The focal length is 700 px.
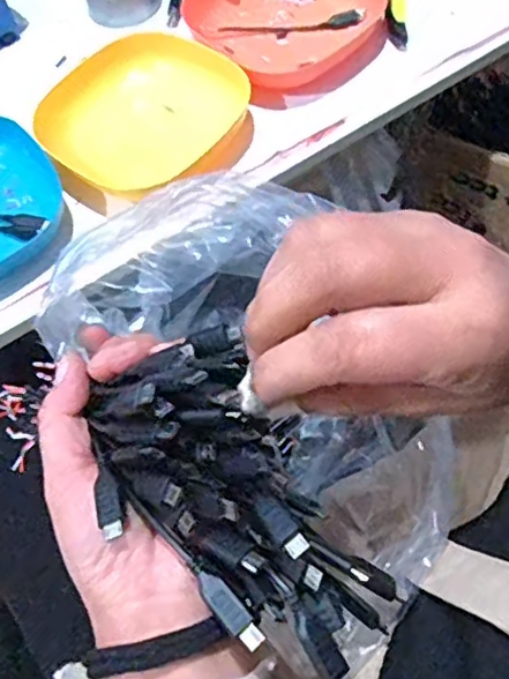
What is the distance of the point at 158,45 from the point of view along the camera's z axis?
0.51m

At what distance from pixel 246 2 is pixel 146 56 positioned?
4.53 inches

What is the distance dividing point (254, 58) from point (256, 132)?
77 millimetres

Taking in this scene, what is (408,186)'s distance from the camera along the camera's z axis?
28.00 inches

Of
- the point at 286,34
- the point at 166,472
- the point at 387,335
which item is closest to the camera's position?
the point at 387,335

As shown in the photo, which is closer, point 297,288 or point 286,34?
point 297,288

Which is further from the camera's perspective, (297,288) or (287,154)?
(287,154)

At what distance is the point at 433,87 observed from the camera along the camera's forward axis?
0.52m

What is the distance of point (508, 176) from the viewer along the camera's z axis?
2.037 feet

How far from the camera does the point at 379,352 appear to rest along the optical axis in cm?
20.4

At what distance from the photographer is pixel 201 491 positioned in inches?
9.55

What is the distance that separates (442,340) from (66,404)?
156 millimetres

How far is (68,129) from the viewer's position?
51.4 centimetres

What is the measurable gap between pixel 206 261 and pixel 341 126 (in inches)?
7.82

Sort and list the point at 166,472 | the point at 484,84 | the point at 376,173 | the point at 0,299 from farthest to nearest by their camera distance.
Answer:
the point at 376,173 > the point at 484,84 > the point at 0,299 > the point at 166,472

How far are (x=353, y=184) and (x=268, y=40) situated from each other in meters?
0.41

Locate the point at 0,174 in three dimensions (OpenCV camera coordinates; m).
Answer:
(-0.182, -0.118, 0.498)

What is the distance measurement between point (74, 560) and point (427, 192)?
0.54 m

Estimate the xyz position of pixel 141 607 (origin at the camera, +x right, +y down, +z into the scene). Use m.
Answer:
(-0.041, 0.097, 0.251)

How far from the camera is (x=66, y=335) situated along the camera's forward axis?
36.4 centimetres

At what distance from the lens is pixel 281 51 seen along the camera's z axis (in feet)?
1.76

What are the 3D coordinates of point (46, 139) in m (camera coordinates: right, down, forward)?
(-0.153, -0.147, 0.511)

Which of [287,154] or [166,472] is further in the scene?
[287,154]
